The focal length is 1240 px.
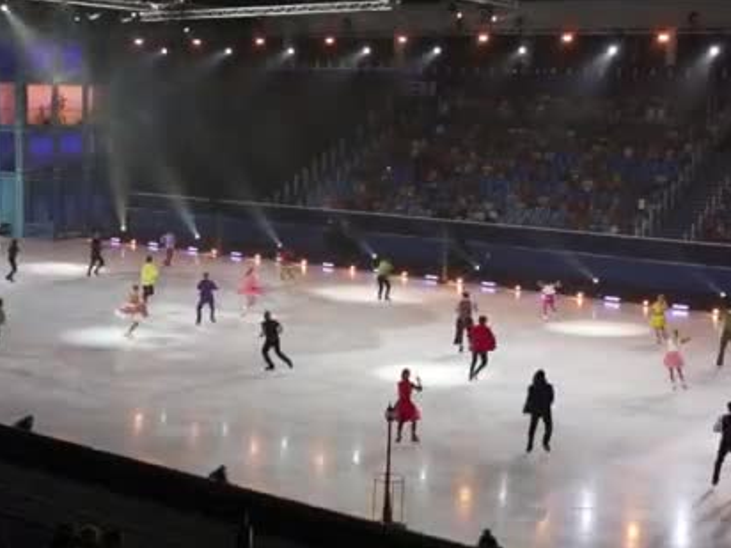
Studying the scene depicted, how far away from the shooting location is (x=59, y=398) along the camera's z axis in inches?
760

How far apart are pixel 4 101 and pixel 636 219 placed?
21852mm

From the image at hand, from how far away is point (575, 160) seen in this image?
1640 inches

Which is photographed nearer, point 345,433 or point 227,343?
point 345,433

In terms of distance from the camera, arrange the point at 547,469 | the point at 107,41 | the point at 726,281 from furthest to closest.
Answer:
the point at 107,41 > the point at 726,281 > the point at 547,469

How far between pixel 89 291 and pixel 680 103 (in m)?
20.9

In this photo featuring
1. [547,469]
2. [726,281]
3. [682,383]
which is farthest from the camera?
[726,281]

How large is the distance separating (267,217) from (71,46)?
9872 millimetres

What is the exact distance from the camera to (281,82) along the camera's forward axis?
47101mm

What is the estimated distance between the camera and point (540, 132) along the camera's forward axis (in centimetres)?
4352

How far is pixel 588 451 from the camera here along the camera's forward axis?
673 inches

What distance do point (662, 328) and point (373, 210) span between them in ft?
61.1

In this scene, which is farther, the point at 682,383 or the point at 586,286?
the point at 586,286

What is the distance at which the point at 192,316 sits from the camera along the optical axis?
27446 millimetres

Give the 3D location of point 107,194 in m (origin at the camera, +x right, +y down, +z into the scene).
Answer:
(-9.25, -2.86, 44.53)

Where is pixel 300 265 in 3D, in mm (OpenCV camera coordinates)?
(-1944, -266, 37285)

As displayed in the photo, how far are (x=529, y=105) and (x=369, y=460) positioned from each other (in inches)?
1179

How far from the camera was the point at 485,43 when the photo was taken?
43013 mm

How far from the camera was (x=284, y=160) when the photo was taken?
1867 inches

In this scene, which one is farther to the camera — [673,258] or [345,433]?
[673,258]

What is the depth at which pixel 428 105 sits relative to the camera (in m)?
46.1

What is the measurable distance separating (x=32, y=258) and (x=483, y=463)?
2481 cm

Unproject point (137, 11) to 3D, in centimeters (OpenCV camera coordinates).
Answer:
(-733, -845, 4002)
